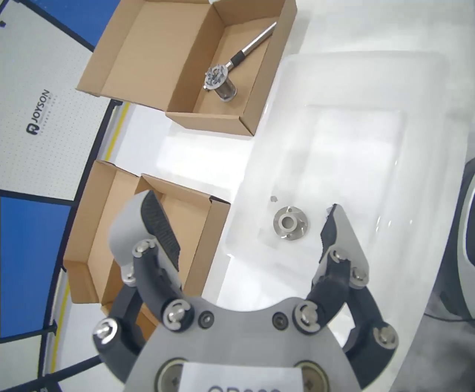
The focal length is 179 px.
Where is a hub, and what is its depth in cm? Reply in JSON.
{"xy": [291, 224], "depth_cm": 28.8}
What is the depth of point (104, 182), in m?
0.518
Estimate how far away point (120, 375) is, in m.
0.056
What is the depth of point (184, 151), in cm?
43.6
